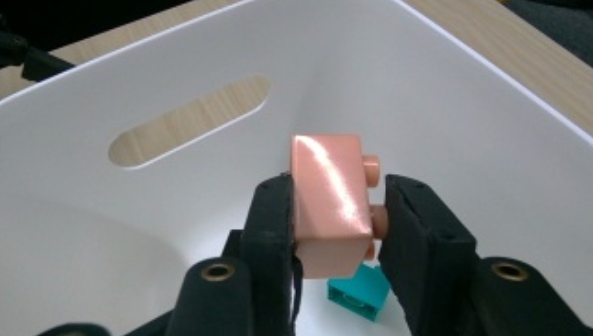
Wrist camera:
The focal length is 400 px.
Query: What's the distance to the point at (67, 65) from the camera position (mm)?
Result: around 287 millimetres
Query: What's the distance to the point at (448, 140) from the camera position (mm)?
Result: around 175 millimetres
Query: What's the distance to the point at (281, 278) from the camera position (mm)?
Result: around 73 millimetres
